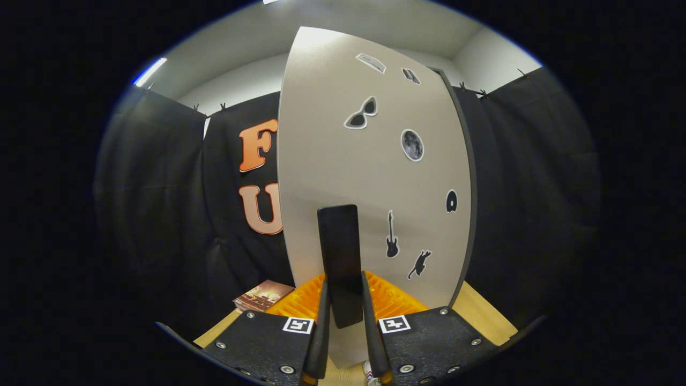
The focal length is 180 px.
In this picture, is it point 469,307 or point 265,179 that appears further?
point 265,179

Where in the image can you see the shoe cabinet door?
(343,160)

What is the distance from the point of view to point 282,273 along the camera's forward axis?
0.86 meters

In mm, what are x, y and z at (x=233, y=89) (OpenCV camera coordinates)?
(-854, -950, 841)

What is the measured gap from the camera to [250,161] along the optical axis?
806 millimetres

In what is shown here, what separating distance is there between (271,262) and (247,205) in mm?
380

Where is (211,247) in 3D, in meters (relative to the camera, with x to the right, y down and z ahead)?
(-0.802, 0.322, 0.779)

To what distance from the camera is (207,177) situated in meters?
0.81

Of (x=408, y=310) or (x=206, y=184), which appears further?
(x=206, y=184)

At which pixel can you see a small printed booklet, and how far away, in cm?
(263, 295), 54.8 cm

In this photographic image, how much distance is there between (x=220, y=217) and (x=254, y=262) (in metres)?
0.37

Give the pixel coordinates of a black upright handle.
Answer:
(338, 246)

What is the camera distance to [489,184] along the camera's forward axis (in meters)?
0.74

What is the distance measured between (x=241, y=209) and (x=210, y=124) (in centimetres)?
72.8

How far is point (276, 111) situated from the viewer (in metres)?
0.77

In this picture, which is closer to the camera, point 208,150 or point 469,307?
point 469,307

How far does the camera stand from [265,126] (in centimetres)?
78.1

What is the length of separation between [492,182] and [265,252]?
1.34m

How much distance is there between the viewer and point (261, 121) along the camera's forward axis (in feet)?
2.57

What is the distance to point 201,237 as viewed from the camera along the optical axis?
2.421 ft
